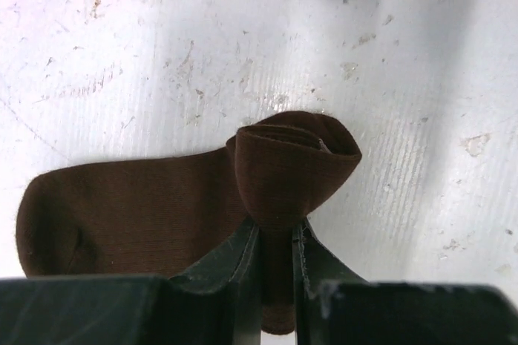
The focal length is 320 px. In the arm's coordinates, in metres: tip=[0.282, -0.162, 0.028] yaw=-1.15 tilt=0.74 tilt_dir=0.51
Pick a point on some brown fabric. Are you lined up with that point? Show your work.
Brown fabric: pixel (129, 217)
Going straight down, the gripper lands at: (279, 218)
Error right in the image ≈ -0.083 m
Error up in the image ≈ -0.007 m
Image right, in the arm's axes = (cos(yaw), sin(yaw)) = (cos(-1.15), sin(-1.15)) = (0.408, -0.913)
Image up, in the arm's axes = (-sin(yaw), cos(yaw)) = (0.913, 0.408)
Move = error right · image right + error up · image up = -0.083 · (0.408, -0.913) + (-0.007) · (0.913, 0.408) = (-0.040, 0.073) m
Goal = tip + move = (0.282, -0.162) + (-0.040, 0.073) = (0.242, -0.089) m
Length of the move = √((-0.040)² + 0.073²) = 0.083 m
Lined up (within 0.02 m)? 0.083 ≥ 0.02, so no
